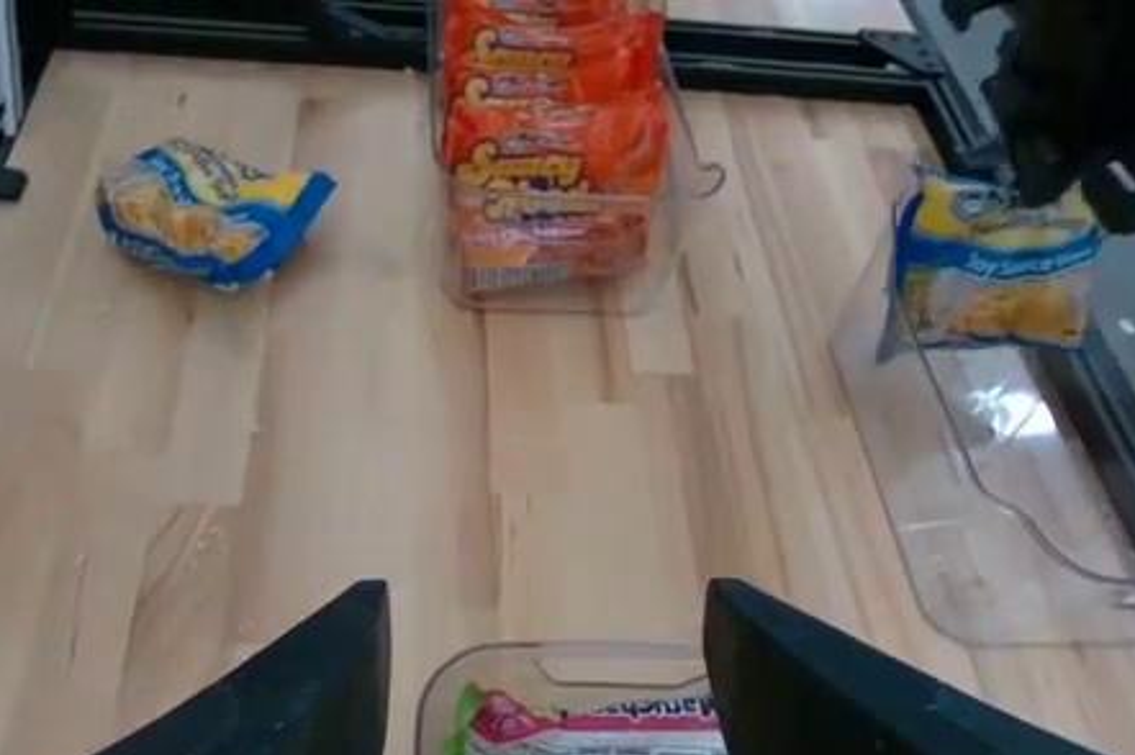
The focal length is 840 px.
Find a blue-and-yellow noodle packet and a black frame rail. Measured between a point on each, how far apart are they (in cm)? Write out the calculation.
Blue-and-yellow noodle packet: pixel (209, 216), depth ≈ 52.2 cm
Black frame rail: pixel (882, 68), depth ≈ 75.3 cm
Gap across the image ≈ 57.5 cm
Depth gap = 75.3 - 52.2 = 23.1 cm
Distance = sqrt(gap across the image^2 + depth gap^2) = sqrt(57.5^2 + 23.1^2) = 62.0 cm
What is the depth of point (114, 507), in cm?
45.3
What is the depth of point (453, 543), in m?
0.462
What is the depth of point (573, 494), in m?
0.487
